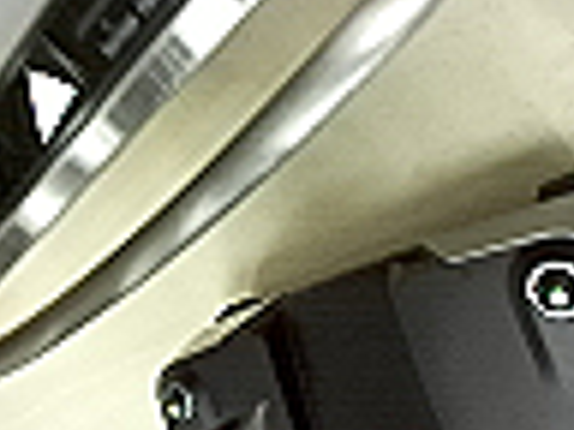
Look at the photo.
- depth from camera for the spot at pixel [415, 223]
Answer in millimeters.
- I'd estimate 844 millimeters.
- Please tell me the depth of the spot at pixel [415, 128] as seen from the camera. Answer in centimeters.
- The depth is 81.7 centimeters.
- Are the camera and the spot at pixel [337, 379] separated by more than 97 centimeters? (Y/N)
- N
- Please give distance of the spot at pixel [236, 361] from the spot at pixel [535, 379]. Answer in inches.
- Just about 15.1 inches.
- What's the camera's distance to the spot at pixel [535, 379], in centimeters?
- Its depth is about 50.3 centimeters.
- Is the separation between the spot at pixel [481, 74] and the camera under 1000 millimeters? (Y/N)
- Y
